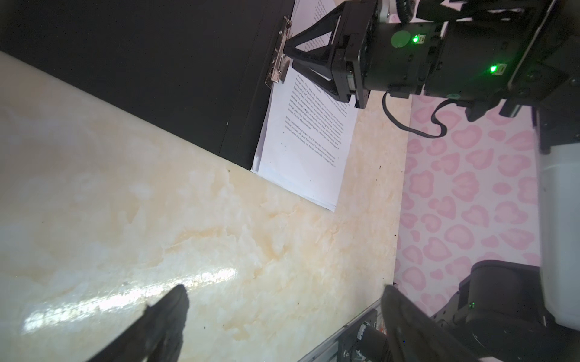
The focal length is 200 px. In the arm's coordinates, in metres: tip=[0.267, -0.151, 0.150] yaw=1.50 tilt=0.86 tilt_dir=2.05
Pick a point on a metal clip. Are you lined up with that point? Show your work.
Metal clip: at (281, 61)
Going straight down, the gripper lands at: (175, 232)
Offset right in the picture ≈ 0.131 m
Offset up in the picture ≈ 0.189 m
Picture right, in the arm's axes = (cos(yaw), sin(yaw)) = (cos(1.50), sin(1.50)) = (0.071, 0.997)
Picture up, in the arm's axes = (-sin(yaw), cos(yaw)) = (-0.997, 0.071)
Move = offset right * picture right + offset up * picture up = 0.131 * (0.071, 0.997) + 0.189 * (-0.997, 0.071) = (-0.179, 0.144) m
Goal = tip + move = (0.267, -0.151) + (-0.179, 0.144) = (0.088, -0.007) m
Distance to move = sqrt((-0.179)^2 + 0.144^2) = 0.230 m
Lined up (within 0.02 m)? 0.230 >= 0.02, so no
